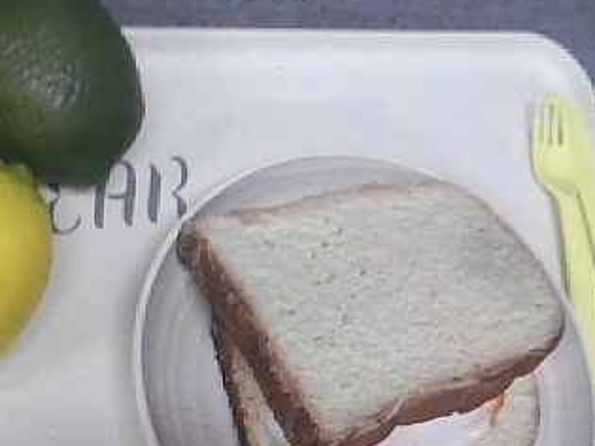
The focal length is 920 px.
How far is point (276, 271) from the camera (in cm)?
33.8
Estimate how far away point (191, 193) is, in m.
0.386
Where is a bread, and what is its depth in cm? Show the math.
Location: (378, 307)
Edge pixels: (328, 193), (437, 416)
Size in the image = sqrt((437 - 328)^2 + (416 - 193)^2) = 248 px
Actual size: about 10.1 cm
Distance from the camera = focal length * actual size / size in the image = 920 * 10.1 / 248 = 37.5 cm
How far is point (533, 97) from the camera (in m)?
0.491
